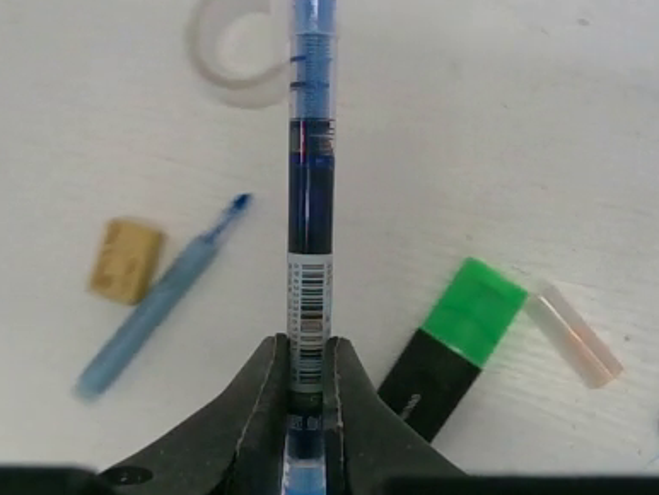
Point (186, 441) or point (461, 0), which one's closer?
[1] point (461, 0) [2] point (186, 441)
[2]
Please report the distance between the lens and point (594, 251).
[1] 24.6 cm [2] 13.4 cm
[1]
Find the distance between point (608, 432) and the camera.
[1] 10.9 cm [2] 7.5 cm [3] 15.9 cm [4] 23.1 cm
[4]
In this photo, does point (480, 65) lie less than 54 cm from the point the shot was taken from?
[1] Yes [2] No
[1]
